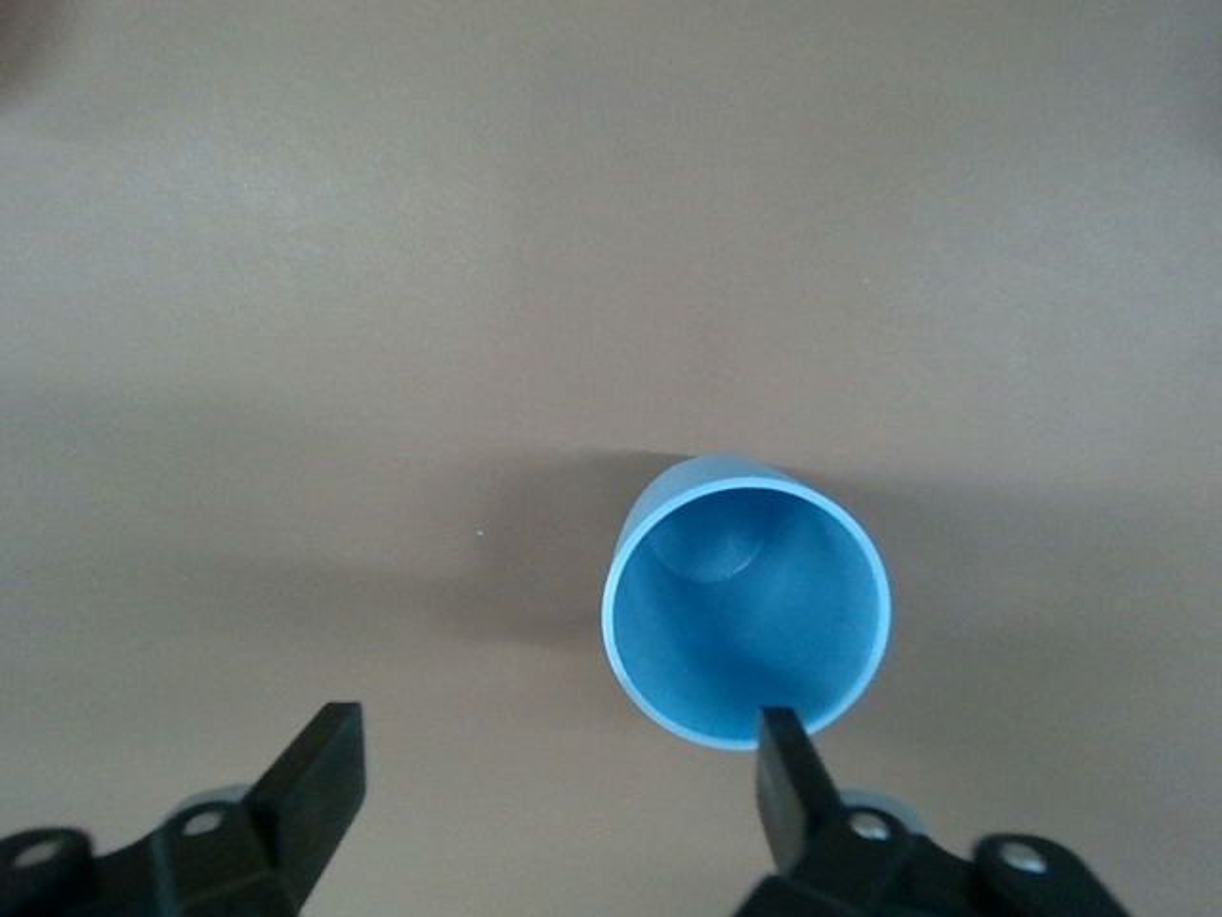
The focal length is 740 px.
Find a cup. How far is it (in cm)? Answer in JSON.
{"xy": [745, 597], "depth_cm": 28.8}
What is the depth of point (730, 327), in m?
0.290
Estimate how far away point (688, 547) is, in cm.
30.5
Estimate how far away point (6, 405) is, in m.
0.300
